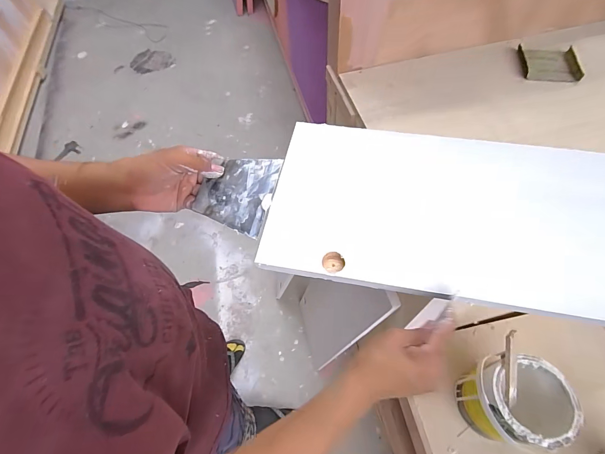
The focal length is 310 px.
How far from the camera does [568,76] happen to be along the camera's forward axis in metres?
0.66

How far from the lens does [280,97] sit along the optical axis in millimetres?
2225

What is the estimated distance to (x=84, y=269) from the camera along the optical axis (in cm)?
26.3

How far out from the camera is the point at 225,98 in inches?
89.61

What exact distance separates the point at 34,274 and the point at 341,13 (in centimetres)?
66.0

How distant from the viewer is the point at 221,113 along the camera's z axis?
2.34 metres

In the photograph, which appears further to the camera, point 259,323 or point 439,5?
point 259,323

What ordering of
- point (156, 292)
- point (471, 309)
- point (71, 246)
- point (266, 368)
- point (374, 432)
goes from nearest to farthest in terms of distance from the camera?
1. point (71, 246)
2. point (156, 292)
3. point (471, 309)
4. point (374, 432)
5. point (266, 368)

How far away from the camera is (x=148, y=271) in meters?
0.34

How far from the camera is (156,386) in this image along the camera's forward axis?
31.5 cm

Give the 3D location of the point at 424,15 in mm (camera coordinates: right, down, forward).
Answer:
(253, -438, 648)

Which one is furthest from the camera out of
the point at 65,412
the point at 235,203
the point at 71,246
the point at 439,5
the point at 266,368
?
the point at 266,368

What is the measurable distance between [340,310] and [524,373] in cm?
75.0

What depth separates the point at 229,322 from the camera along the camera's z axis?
1429mm

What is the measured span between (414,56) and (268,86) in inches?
66.57

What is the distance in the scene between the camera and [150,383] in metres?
0.31

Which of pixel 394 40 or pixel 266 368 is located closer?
pixel 394 40

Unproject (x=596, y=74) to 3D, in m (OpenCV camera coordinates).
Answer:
(0.620, -0.323, 0.660)

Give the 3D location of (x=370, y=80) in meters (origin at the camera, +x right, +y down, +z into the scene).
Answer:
(0.154, -0.329, 0.702)

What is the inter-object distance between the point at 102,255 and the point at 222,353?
37.8 centimetres

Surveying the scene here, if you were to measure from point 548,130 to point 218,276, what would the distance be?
1.36 meters

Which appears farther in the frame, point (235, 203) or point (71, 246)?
point (235, 203)

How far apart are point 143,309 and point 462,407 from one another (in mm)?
802
